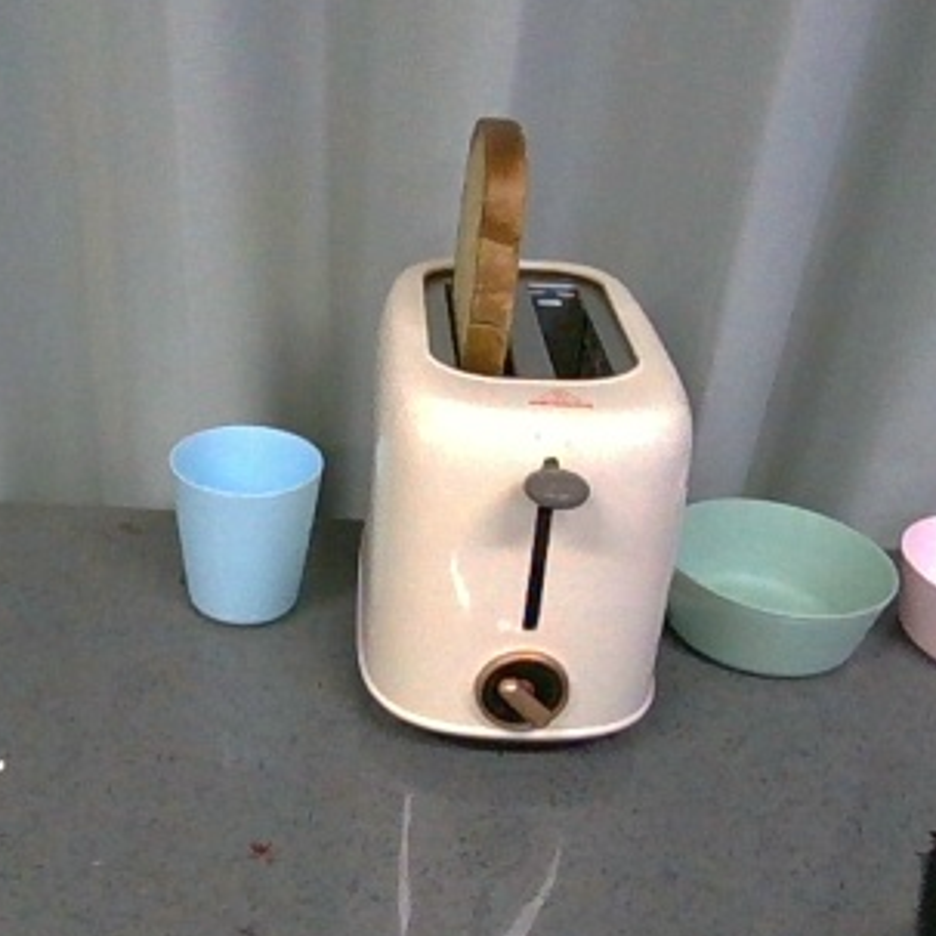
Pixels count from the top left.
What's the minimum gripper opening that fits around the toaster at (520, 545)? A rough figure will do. I'd say 13cm.
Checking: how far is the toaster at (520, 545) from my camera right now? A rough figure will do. The toaster at (520, 545) sits about 50cm away.
